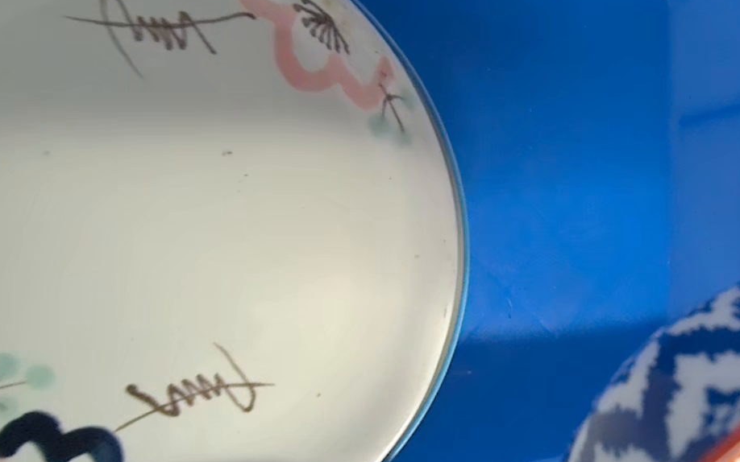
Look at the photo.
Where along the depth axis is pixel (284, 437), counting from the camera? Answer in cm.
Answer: 20.6
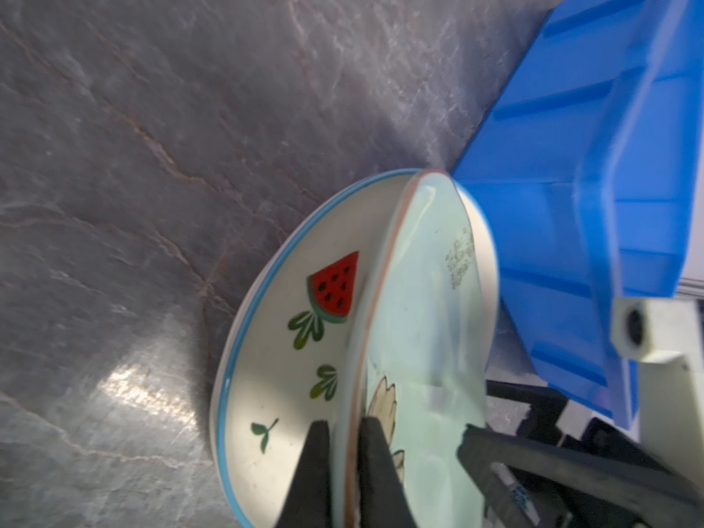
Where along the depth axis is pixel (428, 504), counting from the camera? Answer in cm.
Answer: 17.4
